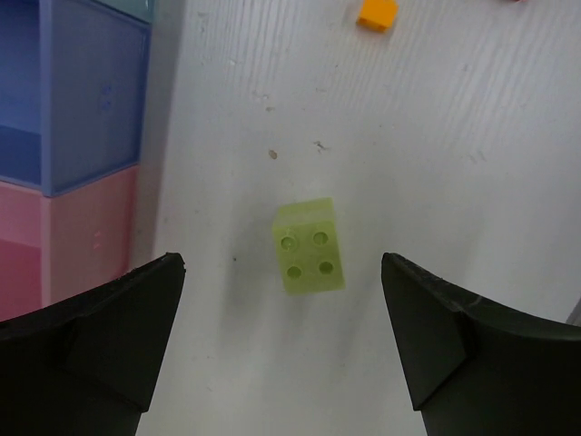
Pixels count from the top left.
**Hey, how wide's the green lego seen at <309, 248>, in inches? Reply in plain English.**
To fit around the green lego seen at <309, 248>, the fingers should spread 1.2 inches.

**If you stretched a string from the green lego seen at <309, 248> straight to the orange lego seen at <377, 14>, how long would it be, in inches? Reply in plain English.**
The actual distance between the green lego seen at <309, 248> and the orange lego seen at <377, 14> is close to 4.5 inches.

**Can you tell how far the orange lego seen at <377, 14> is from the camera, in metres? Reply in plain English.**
The camera is separated from the orange lego seen at <377, 14> by 0.163 metres.

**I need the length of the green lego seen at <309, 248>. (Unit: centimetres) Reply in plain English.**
The longest measurement of the green lego seen at <309, 248> is around 5.2 centimetres.

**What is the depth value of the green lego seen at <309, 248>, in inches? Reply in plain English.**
The range from the camera to the green lego seen at <309, 248> is 6.9 inches.

